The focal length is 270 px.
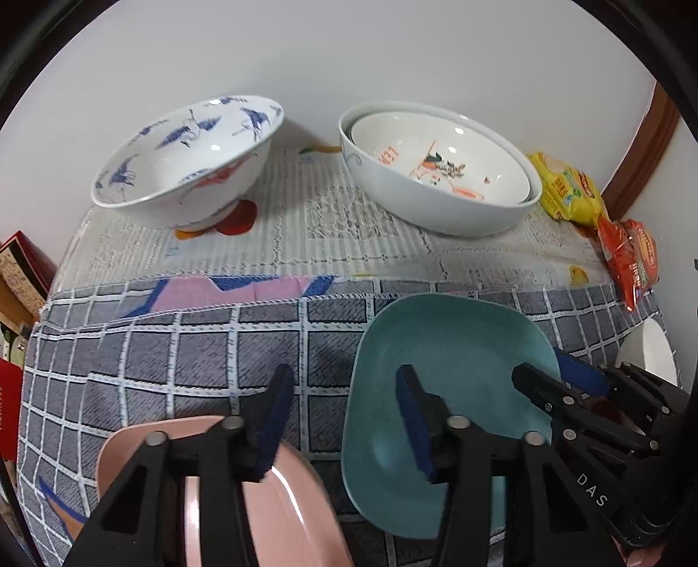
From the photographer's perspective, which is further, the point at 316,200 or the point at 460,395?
the point at 316,200

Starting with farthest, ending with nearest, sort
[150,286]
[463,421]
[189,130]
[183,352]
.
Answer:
[189,130], [150,286], [183,352], [463,421]

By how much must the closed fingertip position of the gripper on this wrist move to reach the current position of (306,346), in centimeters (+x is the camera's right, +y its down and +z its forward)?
(-2.2, -0.9, 2.4)

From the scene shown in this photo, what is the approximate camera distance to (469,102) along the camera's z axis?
0.243m

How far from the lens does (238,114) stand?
0.687 feet

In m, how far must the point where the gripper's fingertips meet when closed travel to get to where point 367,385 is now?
0.020

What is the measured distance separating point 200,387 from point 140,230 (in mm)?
192

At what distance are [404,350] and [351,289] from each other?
5.2 cm

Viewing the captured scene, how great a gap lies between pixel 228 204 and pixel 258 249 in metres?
0.045

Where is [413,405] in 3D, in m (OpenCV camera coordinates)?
(0.025, 0.037, 0.090)

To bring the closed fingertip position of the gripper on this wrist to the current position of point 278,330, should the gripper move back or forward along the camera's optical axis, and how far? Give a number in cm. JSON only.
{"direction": "forward", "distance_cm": 2.1}

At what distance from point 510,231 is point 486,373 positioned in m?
0.170

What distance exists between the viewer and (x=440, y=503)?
11.3 cm

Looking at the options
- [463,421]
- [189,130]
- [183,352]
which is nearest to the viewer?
[463,421]

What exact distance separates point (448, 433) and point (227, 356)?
12.3 cm

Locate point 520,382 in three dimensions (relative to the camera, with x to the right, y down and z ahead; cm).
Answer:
(10.7, 4.8, 13.3)

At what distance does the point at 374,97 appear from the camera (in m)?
0.241

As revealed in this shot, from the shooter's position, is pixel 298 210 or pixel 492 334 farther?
pixel 298 210

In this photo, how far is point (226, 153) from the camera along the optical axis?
0.232 meters

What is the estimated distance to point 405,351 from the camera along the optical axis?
15.4cm

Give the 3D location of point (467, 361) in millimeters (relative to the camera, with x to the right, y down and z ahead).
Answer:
(78, 37, 156)

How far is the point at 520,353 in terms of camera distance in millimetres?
150

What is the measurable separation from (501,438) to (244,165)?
0.662 feet

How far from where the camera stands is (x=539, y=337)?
0.144m

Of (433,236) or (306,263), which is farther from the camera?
(433,236)

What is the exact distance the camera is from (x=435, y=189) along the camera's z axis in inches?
5.90

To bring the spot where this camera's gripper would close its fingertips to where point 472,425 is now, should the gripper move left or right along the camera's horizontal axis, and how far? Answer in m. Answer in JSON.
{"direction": "right", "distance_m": 0.041}
